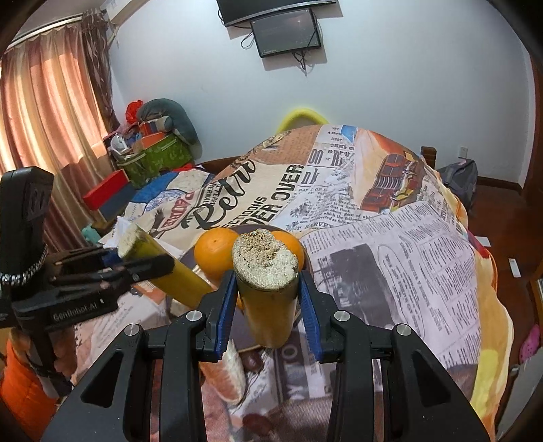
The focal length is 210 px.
Query: For this image, is point (270, 114) less than 89 centimeters away from the camera?
1. No
2. Yes
Result: 1
Query: Distance of point (166, 124) from the lens?
1. 138.6 centimeters
2. 74.3 centimeters
Result: 1
Query: Hey, which is nearer the camera, point (146, 96) or point (348, 158)?
1. point (348, 158)
2. point (146, 96)
Result: 1
Query: Which one is closer up, point (318, 78) or point (246, 227)?
1. point (318, 78)
2. point (246, 227)
Result: 2
Query: how far away is point (270, 114) from point (348, 158)
1. 74.1 centimeters
2. 106.9 centimeters
3. 154.2 centimeters
Result: 2
